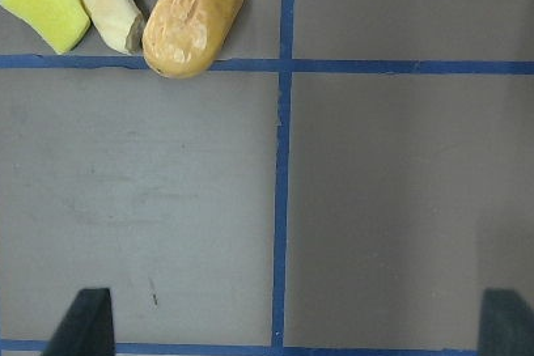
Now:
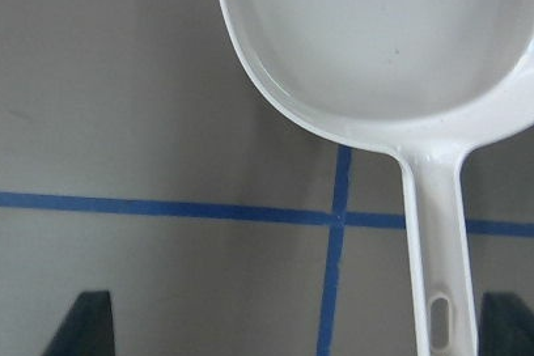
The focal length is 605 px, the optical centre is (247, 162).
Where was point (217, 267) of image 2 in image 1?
[497, 116]
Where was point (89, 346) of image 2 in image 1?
on the gripper
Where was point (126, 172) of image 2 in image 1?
[418, 37]
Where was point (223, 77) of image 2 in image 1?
out of view
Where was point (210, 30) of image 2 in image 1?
out of view
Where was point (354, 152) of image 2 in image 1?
out of view
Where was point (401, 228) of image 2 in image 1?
out of view
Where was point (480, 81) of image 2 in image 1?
out of view
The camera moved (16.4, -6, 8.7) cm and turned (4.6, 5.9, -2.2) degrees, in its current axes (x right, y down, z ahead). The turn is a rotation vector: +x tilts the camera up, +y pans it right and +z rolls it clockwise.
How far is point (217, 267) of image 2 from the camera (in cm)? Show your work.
Same point in image 1: (497, 116)
Lens distortion: small
With the camera's turn undone = (497, 116) rotated by (-4.6, -5.9, 2.2) degrees = (427, 174)
Parallax in x = 427 - 217 = 210 px
Pixels from centre = 427 - 247 = 180 px
Depth = (focal length * move right - pixels from centre * move ahead) / parallax = (605 * 16.4 - 180 * 8.7) / 210 = (9922 - 1566) / 210 = 8356 / 210 = 39.8 cm
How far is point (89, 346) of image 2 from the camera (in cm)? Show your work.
Same point in image 1: it moves with the camera, so can't triangulate
Estimated depth ~ 12.0 cm
